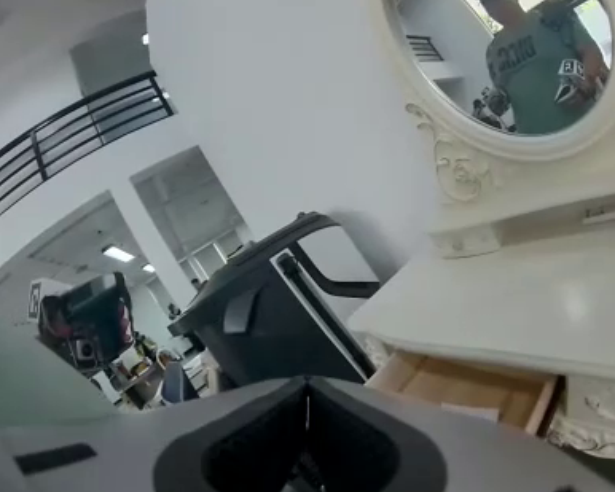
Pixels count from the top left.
Question: I need to know which of the spot at pixel 190,175 and the spot at pixel 446,117 is farther from the camera.
Answer: the spot at pixel 190,175

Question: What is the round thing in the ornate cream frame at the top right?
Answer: A mirror

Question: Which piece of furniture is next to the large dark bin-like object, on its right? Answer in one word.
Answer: Vanity

Question: Work out whether the spot at pixel 472,67 or the open drawer at 472,389 is the more distant one.
Answer: the spot at pixel 472,67

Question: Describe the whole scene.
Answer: A tilted, wide-angle view shows a cream vanity table with carved details beside a large dark bin-like object against a white wall. A person in a green shirt is reflected at the upper right, and dark gripper fingers are at the bottom. On the left, a balcony with a black railing overlooks a cluttered work area with ceiling lights.

